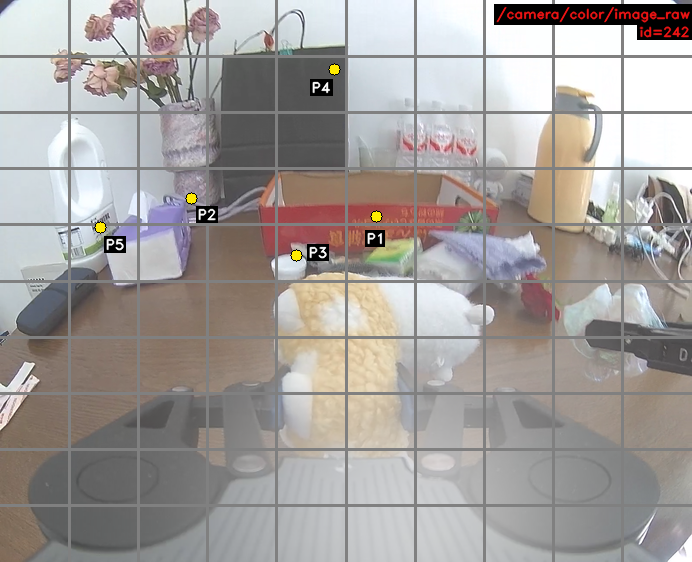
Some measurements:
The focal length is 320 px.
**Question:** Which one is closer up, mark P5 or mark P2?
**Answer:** Mark P5.

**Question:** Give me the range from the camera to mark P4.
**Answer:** 500 mm.

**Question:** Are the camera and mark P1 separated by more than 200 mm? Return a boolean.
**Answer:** True

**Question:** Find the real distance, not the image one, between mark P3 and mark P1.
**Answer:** 112 mm.

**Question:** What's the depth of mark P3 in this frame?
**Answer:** 388 mm.

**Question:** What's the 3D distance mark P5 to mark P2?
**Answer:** 263 mm.

